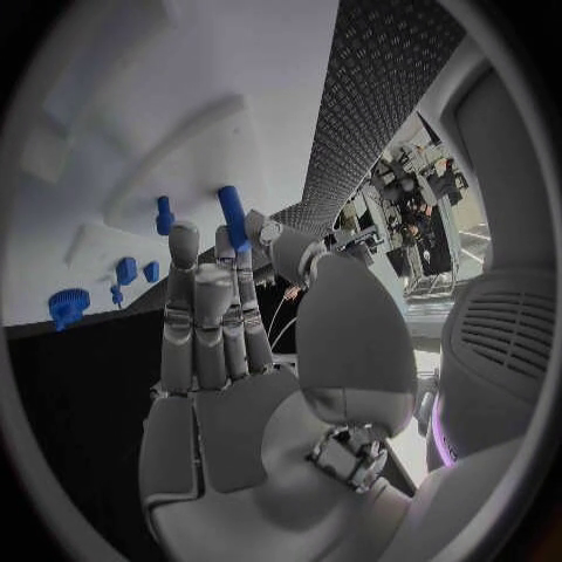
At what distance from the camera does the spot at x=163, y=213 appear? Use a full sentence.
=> The distance from the camera to the spot at x=163, y=213 is 3.2 in.
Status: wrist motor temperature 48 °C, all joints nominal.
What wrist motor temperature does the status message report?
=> The reported wrist motor temperature is 48 °C.
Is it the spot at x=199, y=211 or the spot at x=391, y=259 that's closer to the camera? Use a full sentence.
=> Between the spot at x=199, y=211 and the spot at x=391, y=259, the lens is nearest to the spot at x=199, y=211.
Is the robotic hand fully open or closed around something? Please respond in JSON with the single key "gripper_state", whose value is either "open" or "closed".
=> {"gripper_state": "closed"}
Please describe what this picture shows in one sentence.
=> A wide-angle view shows a grey robotic hand with jointed fingers near a pale work surface bearing several small blue objects, with a cluttered room visible in the background.
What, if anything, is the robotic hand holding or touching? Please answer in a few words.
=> A blue cylindrical object.
